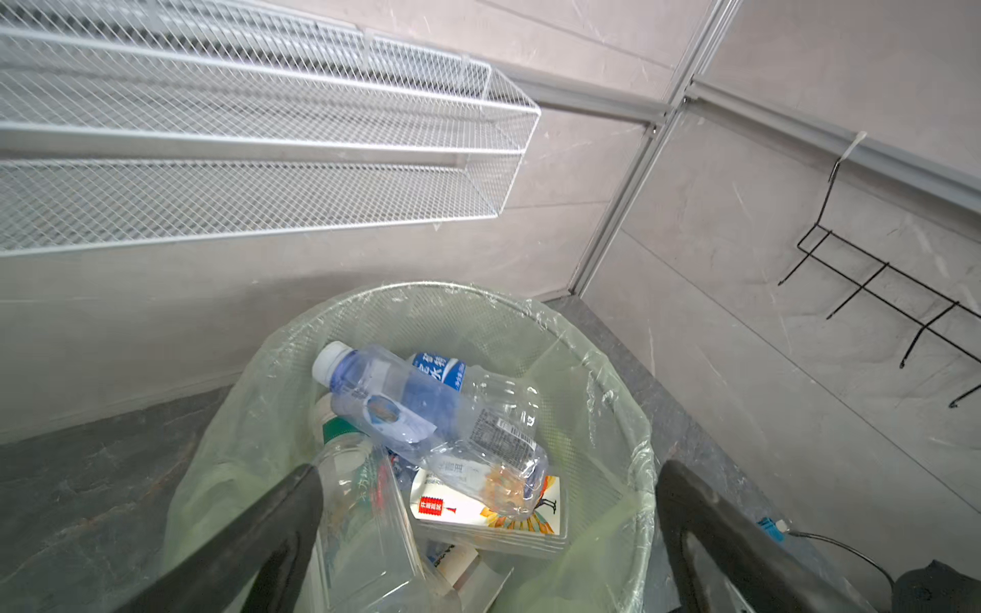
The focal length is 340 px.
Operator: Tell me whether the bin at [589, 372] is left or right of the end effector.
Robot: right
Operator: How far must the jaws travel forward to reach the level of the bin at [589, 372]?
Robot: ~0.169 metres
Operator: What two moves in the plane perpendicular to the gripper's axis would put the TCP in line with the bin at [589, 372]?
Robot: right: 0.087 metres and down: 0.100 metres
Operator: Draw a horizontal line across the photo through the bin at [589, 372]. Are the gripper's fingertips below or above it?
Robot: below
